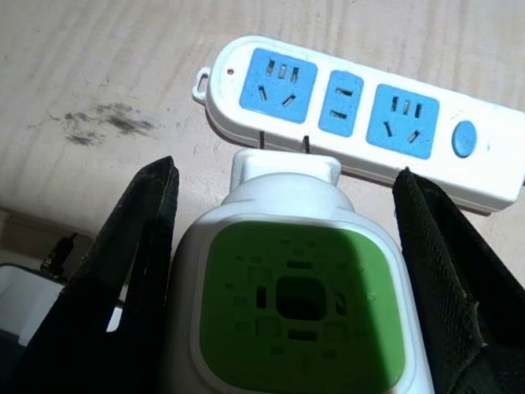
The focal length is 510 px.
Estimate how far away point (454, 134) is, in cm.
25.7
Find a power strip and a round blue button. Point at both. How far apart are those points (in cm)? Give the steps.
Power strip: pixel (291, 98), depth: about 25.8 cm
Round blue button: pixel (463, 138), depth: about 25.6 cm
Difference in the image plane: about 8.9 cm
Depth difference = 25.8 - 25.6 = 0.2 cm
Distance = sqrt(difference in the image plane^2 + depth difference^2) = sqrt(8.9^2 + 0.2^2) = 8.9 cm
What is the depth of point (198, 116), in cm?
28.0
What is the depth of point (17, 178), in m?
0.274
